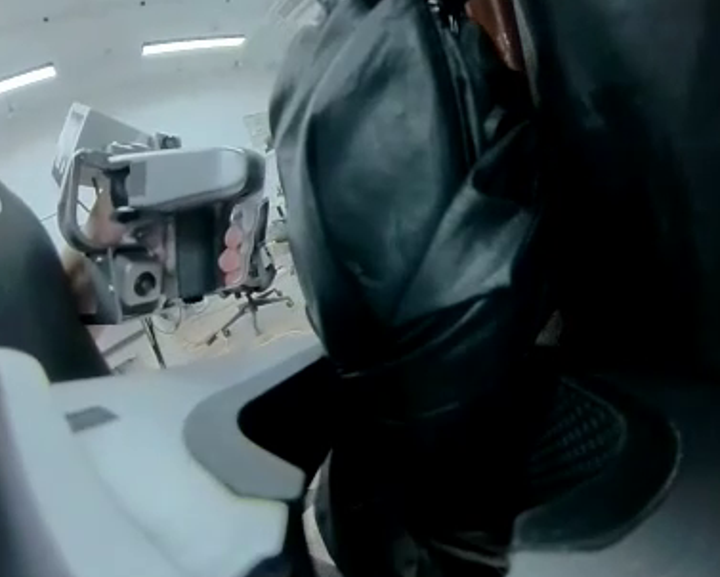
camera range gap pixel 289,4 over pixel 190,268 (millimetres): 2174
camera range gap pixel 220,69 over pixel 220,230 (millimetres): 3285
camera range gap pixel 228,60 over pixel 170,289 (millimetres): 3217
